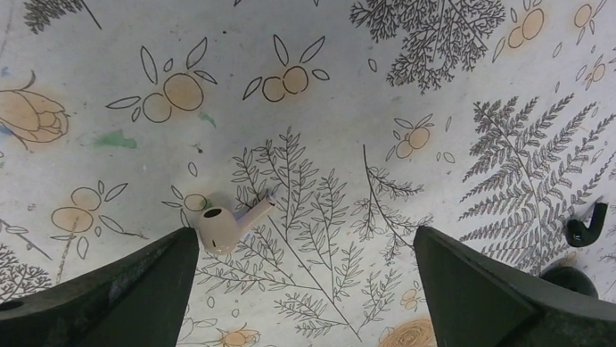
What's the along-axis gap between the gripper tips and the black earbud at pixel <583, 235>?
about 4.2cm
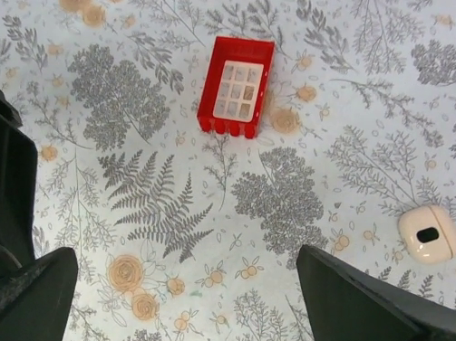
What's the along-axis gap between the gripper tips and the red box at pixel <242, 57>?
about 32.9cm
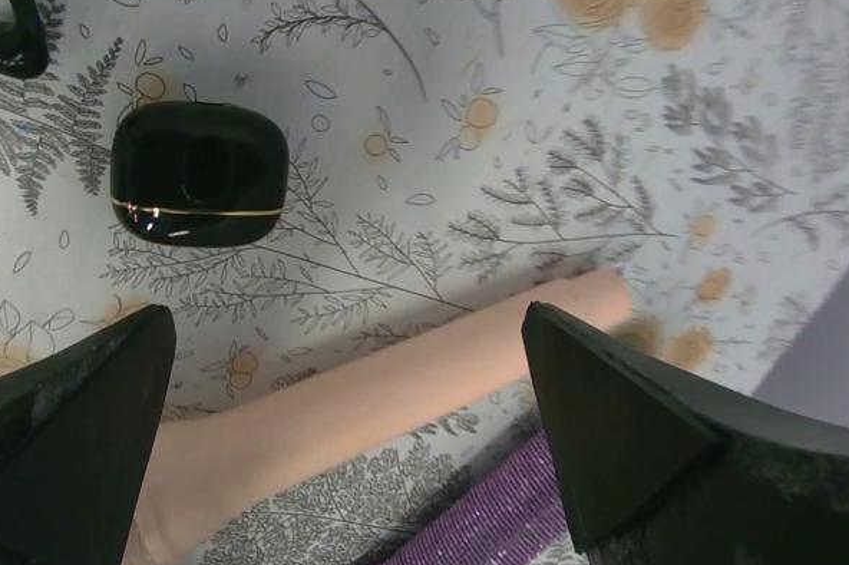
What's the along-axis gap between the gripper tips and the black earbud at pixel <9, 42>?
about 6.5cm
